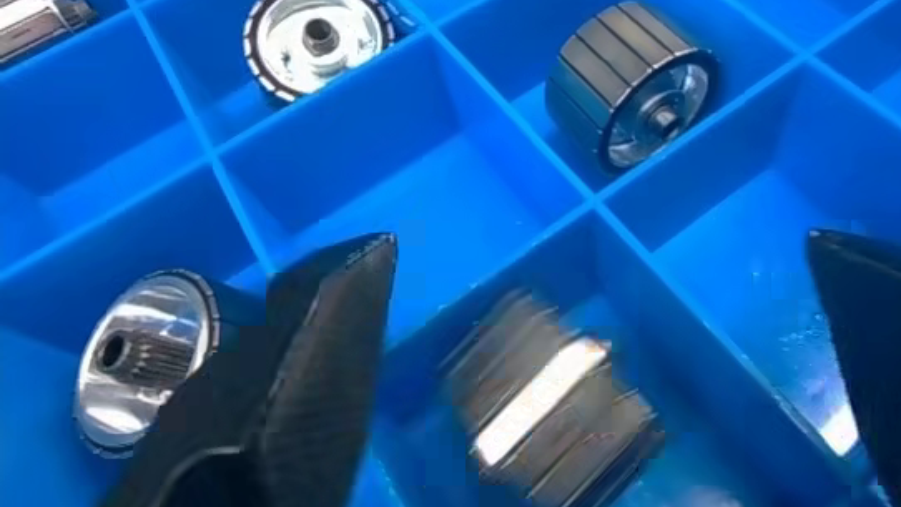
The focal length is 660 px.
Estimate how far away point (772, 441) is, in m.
0.10
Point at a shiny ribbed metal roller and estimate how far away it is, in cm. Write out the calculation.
Pixel: (629, 83)
Edge pixels: (576, 142), (679, 30)
Span in pixels = √((679 − 576)² + (142 − 30)²) = 152 px
Actual span ≈ 3.1 cm
Depth = focal length × actual span / span in pixels = 660 × 3.1 / 152 = 13.5 cm
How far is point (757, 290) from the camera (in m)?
0.13
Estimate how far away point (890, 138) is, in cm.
11.5
